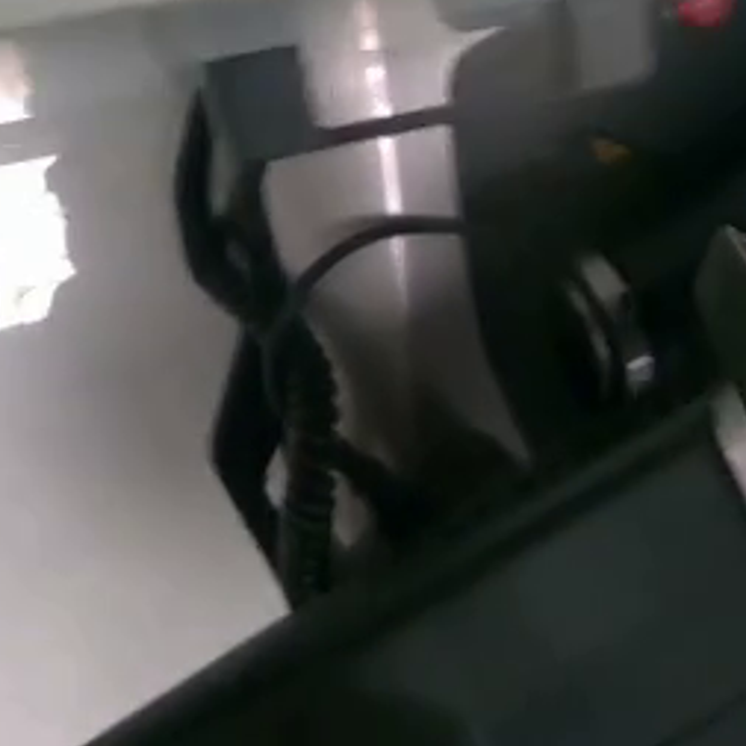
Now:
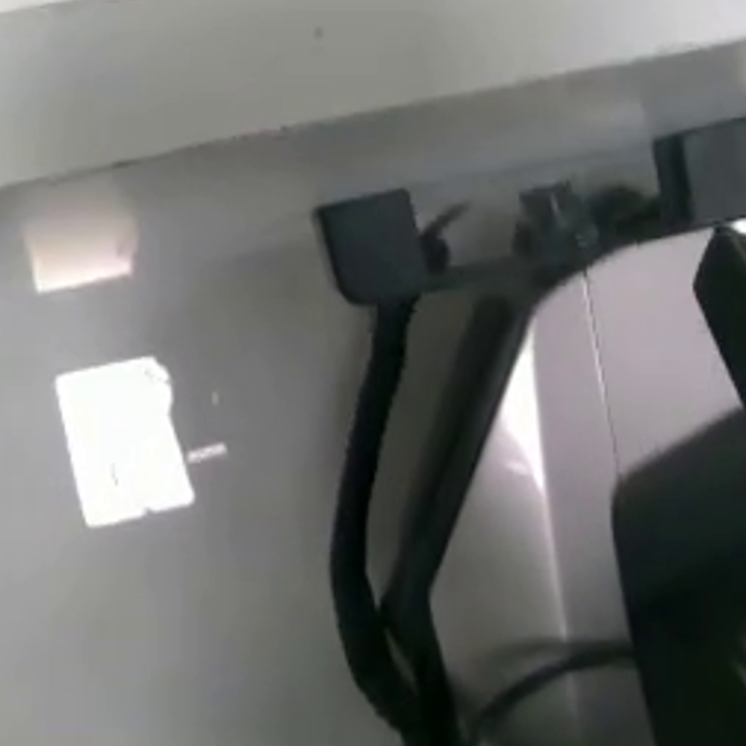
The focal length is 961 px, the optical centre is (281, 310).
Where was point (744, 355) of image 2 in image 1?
on the gripper
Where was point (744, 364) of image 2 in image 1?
on the gripper
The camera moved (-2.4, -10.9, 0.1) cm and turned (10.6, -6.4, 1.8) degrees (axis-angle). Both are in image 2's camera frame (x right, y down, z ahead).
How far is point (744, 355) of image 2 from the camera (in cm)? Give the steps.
Match in image 1: it moves with the camera, so can't triangulate
Estimated depth ≈ 11.7 cm
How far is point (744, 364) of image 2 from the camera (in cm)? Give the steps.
Match in image 1: it moves with the camera, so can't triangulate
Estimated depth ≈ 11.7 cm
